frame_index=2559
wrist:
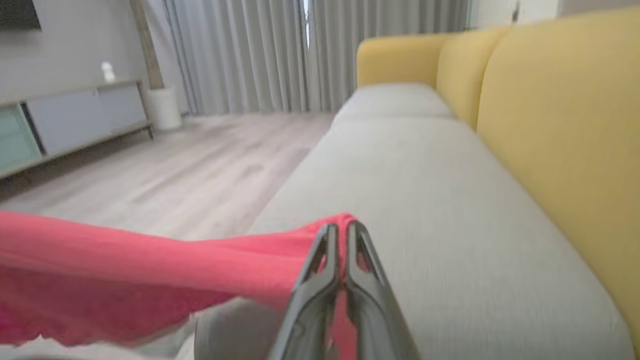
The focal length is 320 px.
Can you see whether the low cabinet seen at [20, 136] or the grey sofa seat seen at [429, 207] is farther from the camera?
The low cabinet

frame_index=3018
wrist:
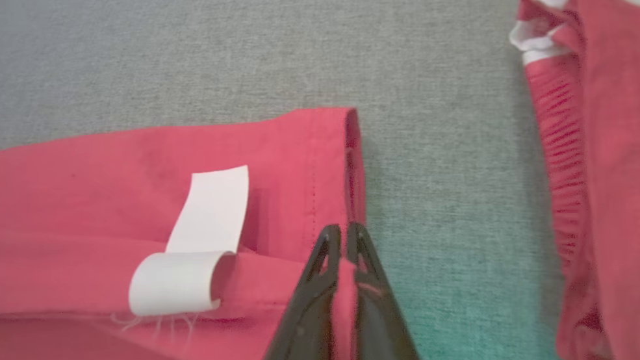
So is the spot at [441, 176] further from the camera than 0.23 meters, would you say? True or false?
False

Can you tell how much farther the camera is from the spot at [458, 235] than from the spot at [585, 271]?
About 0.04 meters

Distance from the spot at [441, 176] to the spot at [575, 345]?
About 0.07 meters

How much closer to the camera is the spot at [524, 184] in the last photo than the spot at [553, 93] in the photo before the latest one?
0.51 meters

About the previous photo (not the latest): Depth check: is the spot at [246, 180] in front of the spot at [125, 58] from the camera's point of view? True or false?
True

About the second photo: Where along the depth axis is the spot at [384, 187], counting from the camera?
About 0.13 meters

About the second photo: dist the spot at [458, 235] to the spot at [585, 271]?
About 0.04 meters

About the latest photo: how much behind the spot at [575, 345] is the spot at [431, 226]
About 0.04 meters

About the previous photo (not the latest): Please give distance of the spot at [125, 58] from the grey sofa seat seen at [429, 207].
About 3.22 meters

